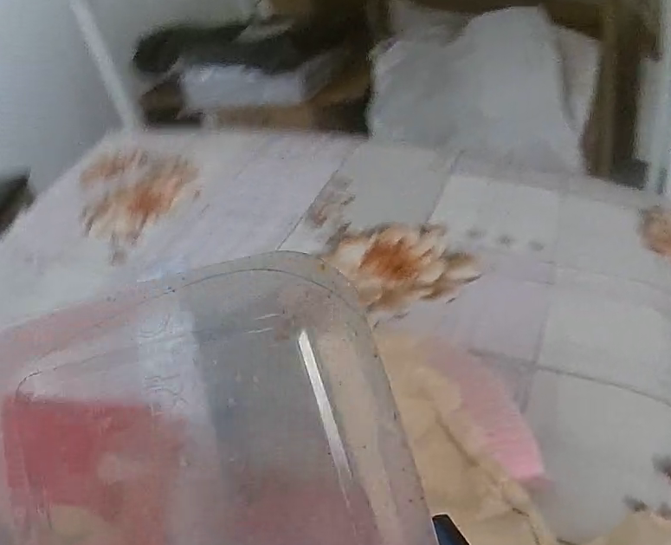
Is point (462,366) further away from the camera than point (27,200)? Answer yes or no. No.
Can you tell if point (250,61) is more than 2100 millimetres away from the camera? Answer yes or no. No.
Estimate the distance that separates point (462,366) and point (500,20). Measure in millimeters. 1123
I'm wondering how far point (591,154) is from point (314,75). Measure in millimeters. 688
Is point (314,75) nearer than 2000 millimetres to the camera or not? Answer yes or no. Yes.
